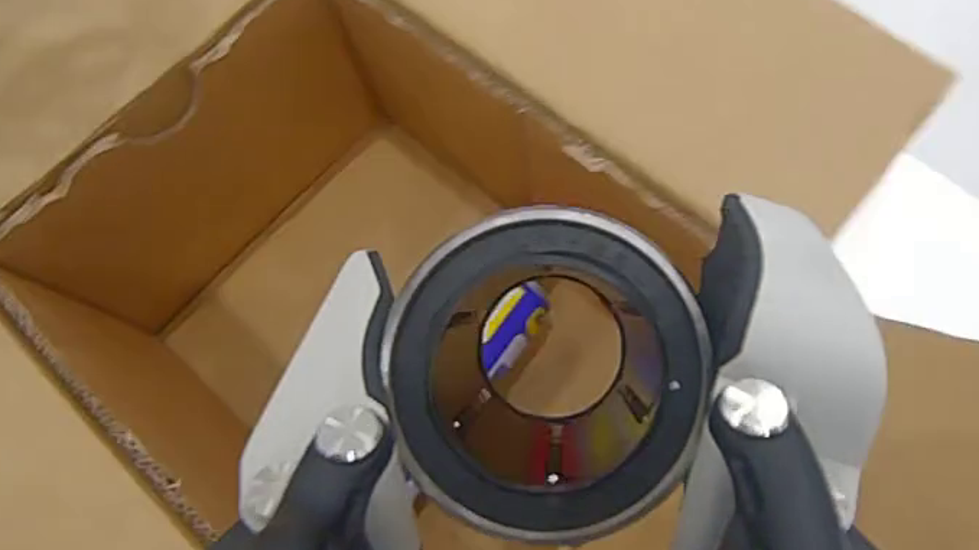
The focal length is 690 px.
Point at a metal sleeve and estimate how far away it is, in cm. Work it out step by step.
Location: (552, 510)
Edge pixels: (550, 205), (550, 543)
Size in the image = 543 - 205 = 338 px
Actual size ≈ 4.9 cm
Depth = focal length · actual size / size in the image = 690 · 4.9 / 338 = 10.0 cm
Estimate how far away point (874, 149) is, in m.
0.29
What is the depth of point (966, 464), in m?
0.19
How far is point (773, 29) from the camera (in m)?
0.31
